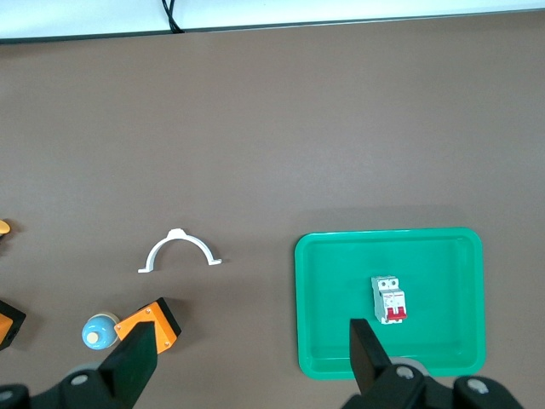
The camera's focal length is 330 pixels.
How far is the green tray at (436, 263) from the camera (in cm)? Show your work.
True span ≈ 33.1 cm
Edges: (296, 306), (482, 300)
Span in pixels = √((482 − 296)² + (306 − 300)²) = 186 px
Distance = focal length × true span ÷ span in pixels = 330 × 33.1 ÷ 186 = 58.7 cm
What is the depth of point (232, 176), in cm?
61.1
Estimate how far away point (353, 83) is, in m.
0.606
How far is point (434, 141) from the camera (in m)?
0.604
